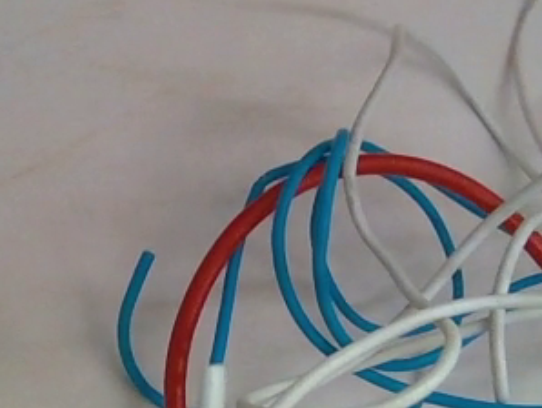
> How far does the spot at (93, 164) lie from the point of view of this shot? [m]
0.116 metres.
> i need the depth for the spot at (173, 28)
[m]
0.129 metres.
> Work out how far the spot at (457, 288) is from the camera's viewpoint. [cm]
14.4 centimetres.
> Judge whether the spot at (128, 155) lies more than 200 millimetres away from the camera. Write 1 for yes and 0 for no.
0
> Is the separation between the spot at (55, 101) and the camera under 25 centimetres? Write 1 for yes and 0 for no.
1
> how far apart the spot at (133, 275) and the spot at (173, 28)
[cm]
4.6 centimetres.
